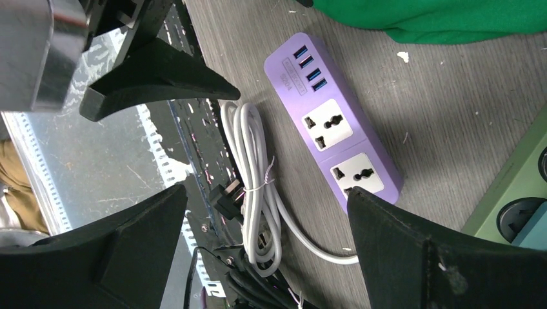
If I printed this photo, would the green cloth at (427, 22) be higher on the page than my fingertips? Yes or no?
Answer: Yes.
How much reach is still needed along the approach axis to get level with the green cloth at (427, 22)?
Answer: 10.5 cm.
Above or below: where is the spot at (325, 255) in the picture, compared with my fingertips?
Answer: Below.
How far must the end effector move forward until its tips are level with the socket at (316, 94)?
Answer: 10.4 cm.
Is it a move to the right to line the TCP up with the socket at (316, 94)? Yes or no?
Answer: Yes.
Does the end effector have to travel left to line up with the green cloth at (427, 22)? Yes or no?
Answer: No.
